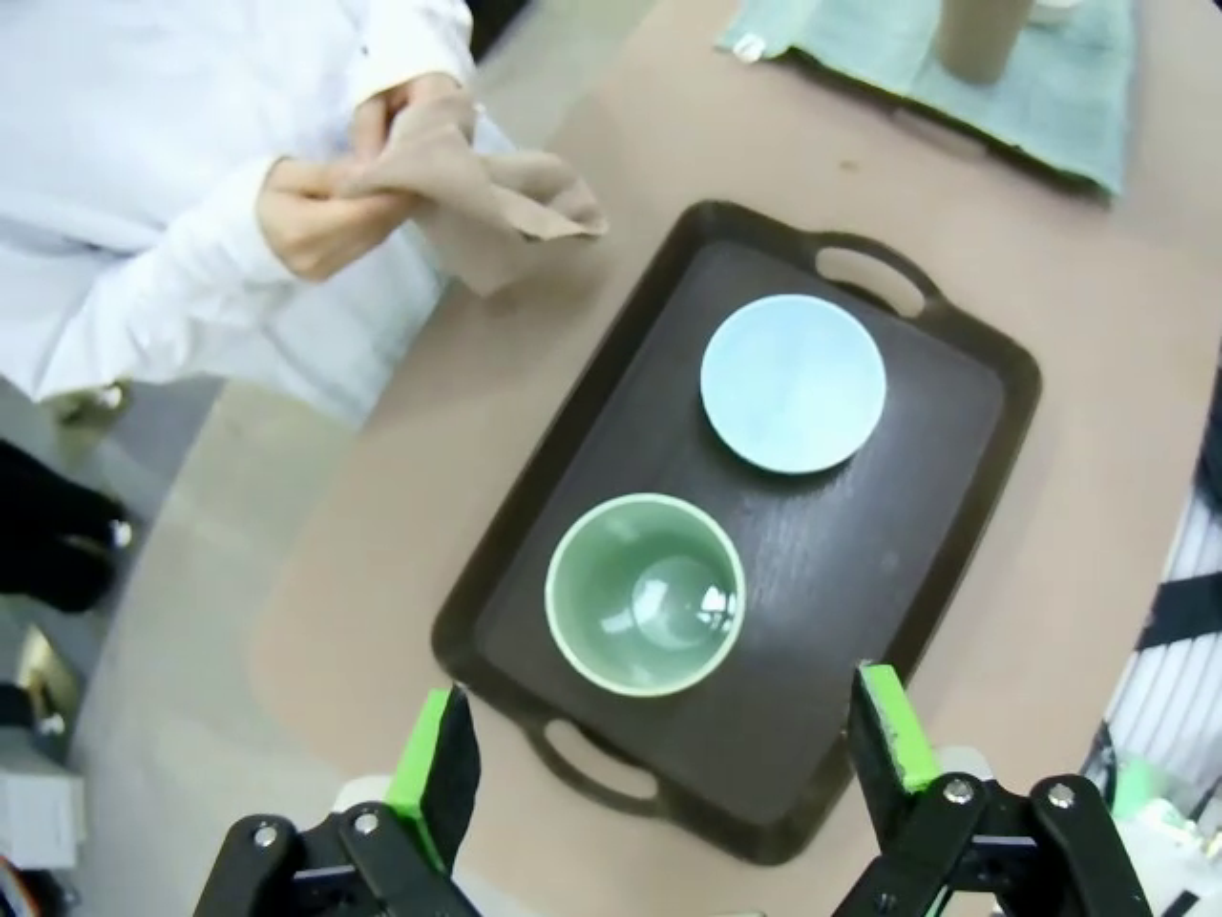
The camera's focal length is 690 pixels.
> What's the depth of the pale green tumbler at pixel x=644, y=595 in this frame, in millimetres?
approximately 448 millimetres
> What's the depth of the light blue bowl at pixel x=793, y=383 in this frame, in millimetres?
approximately 410 millimetres
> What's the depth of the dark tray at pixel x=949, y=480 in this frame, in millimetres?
approximately 431 millimetres
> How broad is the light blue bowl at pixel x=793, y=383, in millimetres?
approximately 114 millimetres
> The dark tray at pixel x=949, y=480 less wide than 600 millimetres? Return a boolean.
true
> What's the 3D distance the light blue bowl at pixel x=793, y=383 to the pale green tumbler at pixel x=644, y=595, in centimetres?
approximately 16.5 centimetres
